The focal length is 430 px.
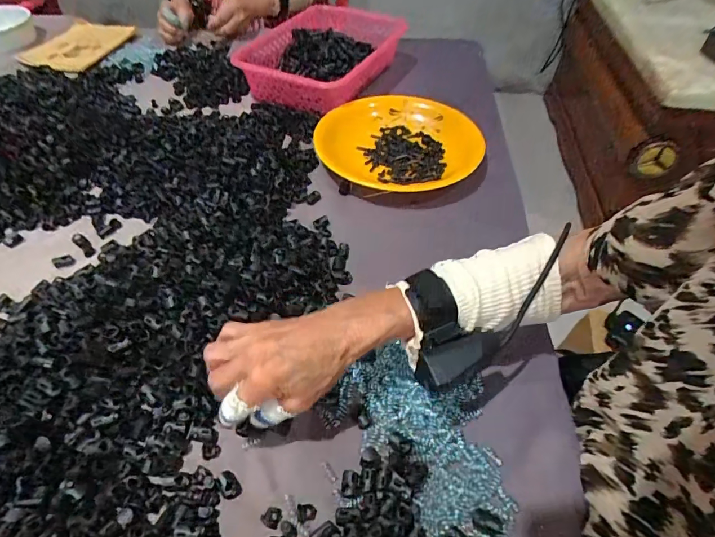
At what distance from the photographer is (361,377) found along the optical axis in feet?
1.374

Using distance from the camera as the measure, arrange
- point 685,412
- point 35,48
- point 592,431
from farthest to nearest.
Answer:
point 35,48 → point 592,431 → point 685,412

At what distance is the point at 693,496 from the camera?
268 millimetres

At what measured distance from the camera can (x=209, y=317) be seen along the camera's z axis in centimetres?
42.5

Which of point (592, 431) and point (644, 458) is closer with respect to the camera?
point (644, 458)

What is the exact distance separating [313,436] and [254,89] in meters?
0.606

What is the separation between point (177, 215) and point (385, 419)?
36.2 centimetres

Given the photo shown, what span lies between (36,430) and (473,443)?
1.207ft

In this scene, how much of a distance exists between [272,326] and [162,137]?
0.405 metres

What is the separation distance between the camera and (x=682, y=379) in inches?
11.23

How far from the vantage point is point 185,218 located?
542mm

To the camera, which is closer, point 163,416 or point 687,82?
point 163,416

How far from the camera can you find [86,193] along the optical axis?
597mm

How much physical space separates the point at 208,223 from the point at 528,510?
17.29 inches

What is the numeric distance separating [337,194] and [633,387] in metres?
0.415

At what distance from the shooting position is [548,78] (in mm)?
1821

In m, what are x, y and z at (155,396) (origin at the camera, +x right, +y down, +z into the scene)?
(-0.186, 0.117, 0.400)

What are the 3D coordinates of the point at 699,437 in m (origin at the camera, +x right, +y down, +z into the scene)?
(0.213, 0.105, 0.271)

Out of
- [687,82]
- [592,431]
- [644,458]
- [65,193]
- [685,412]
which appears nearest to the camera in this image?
[685,412]

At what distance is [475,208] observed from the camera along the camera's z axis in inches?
25.26

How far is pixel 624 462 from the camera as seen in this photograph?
342 millimetres

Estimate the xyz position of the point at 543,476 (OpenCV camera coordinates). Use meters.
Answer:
(0.155, 0.173, 0.362)
